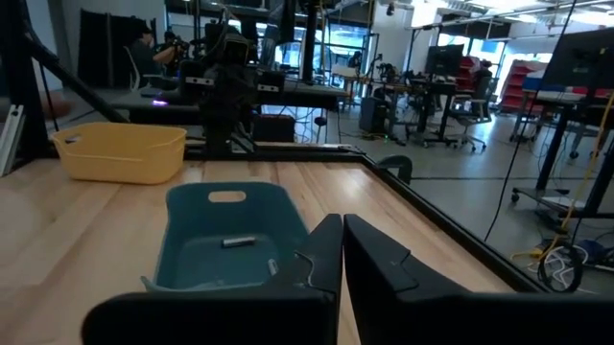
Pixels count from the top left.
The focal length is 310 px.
How far are you from the blue tray @ <201, 266>? Measure from the fingertips.
1. 494 mm 2. 182 mm 3. 300 mm 4. 110 mm
Answer: 3
